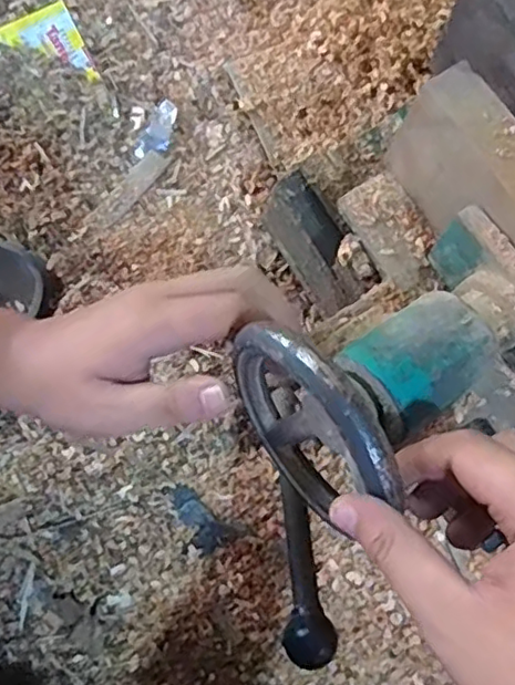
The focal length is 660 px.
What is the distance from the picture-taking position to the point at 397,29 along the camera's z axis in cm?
49.7

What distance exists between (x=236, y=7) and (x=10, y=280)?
0.329 metres

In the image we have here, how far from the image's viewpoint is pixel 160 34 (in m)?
0.612

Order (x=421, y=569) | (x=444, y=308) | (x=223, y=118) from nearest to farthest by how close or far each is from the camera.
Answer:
1. (x=421, y=569)
2. (x=444, y=308)
3. (x=223, y=118)

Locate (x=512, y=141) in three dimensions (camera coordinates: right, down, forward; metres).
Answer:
(0.126, -0.100, 0.323)

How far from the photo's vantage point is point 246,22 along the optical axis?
0.600 meters

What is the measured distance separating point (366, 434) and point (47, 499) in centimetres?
34.2

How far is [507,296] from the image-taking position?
1.105 ft

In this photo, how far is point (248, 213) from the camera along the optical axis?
1.860 ft

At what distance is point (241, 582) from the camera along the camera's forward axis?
52.5 cm

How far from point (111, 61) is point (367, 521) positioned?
0.517m

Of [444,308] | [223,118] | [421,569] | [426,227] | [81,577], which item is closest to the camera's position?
[421,569]

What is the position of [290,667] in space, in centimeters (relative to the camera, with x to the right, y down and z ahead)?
(2.6, 25.6, 52.1)

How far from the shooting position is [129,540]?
523 mm

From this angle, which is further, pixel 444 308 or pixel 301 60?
pixel 301 60

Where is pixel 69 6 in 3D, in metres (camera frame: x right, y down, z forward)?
(-0.179, -0.320, 0.621)

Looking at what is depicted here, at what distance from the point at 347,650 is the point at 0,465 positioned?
0.312 meters

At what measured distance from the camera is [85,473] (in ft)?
1.721

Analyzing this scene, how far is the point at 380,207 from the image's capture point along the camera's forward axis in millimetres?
405

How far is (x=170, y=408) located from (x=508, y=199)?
0.195 m

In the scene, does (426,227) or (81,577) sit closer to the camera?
(426,227)

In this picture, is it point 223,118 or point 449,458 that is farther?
point 223,118
